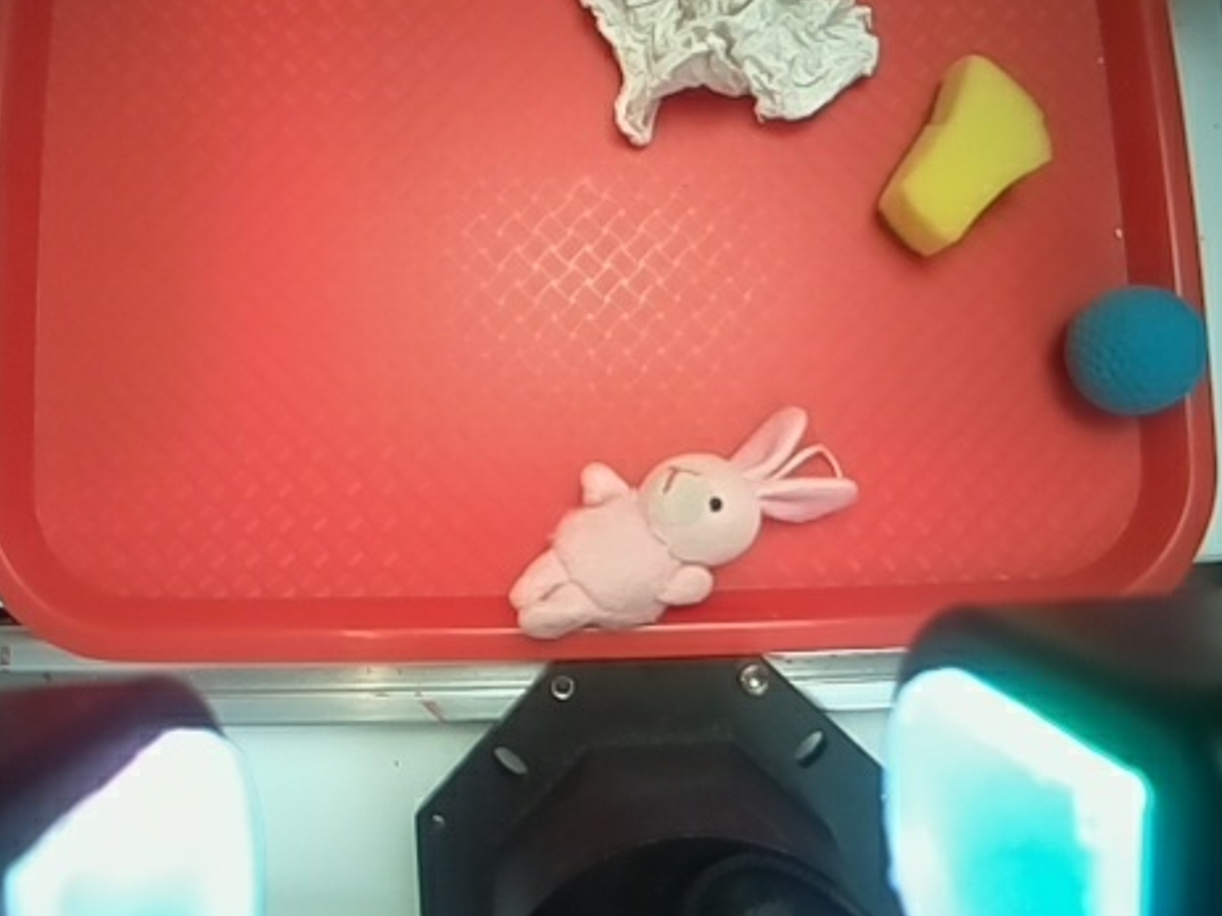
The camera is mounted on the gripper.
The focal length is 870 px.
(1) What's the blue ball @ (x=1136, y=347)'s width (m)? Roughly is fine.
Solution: about 0.04 metres
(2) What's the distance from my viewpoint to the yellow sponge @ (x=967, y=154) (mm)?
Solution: about 264 millimetres
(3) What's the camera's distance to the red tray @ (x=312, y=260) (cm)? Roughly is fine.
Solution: about 28 centimetres
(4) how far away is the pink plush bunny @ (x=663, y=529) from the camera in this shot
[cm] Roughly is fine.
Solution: about 25 centimetres
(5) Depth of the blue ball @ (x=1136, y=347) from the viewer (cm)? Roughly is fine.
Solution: about 25 centimetres
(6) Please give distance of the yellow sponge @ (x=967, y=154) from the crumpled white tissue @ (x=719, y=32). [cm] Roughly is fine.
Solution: about 8 centimetres
